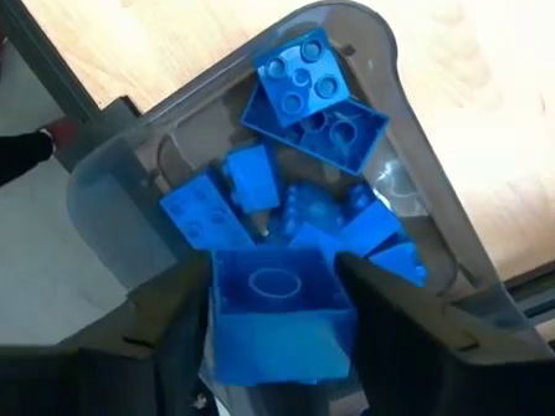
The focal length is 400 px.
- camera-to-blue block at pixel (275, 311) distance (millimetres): 86
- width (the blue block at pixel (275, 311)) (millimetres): 29
